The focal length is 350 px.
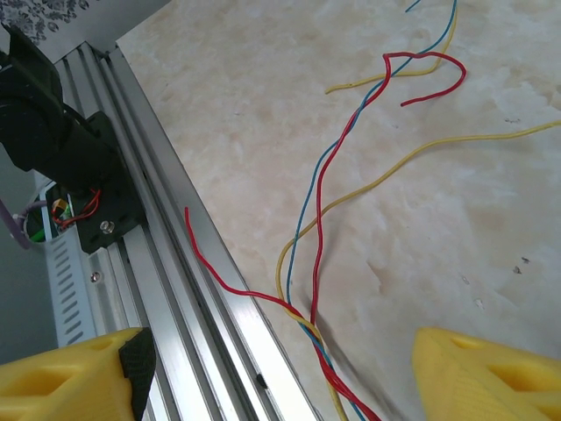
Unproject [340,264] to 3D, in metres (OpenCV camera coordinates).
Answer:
(0.044, 0.037, 0.251)

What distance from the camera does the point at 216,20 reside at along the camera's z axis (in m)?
0.459

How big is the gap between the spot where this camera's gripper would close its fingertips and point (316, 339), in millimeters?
134

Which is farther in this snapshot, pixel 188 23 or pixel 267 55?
pixel 188 23

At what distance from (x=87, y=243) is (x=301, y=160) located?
0.224m

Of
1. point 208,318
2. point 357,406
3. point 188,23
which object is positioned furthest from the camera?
point 188,23

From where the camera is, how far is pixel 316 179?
0.958 feet

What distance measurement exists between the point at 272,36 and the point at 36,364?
41.0 centimetres

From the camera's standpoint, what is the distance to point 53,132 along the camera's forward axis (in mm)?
298

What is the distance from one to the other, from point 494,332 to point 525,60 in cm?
22.0

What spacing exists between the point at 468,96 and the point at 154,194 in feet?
0.994

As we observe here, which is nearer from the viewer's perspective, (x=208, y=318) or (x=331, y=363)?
(x=331, y=363)

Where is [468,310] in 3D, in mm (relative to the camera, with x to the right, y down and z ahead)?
(116, 60, 211)

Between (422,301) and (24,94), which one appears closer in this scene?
(422,301)

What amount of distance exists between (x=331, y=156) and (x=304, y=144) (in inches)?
1.28

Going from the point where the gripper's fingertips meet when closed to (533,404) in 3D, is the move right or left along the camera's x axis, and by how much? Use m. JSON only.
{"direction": "right", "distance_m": 0.041}

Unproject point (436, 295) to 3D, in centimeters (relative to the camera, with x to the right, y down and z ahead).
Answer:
(10.0, 5.2, 22.1)

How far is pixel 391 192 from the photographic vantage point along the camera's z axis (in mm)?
263

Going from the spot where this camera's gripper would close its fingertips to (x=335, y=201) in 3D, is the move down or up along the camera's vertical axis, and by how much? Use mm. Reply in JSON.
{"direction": "up", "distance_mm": 46}

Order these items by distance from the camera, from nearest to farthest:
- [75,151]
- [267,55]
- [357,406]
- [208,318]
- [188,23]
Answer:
[357,406] < [208,318] < [75,151] < [267,55] < [188,23]

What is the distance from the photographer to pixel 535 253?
213 millimetres

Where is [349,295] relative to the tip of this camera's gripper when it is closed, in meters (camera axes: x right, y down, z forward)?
(0.047, 0.021, 0.146)

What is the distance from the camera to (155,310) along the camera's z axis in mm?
288

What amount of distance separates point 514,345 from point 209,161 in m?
0.283

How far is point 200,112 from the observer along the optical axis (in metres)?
0.382

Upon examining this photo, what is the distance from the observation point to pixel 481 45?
0.973 ft

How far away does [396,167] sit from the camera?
0.884 feet
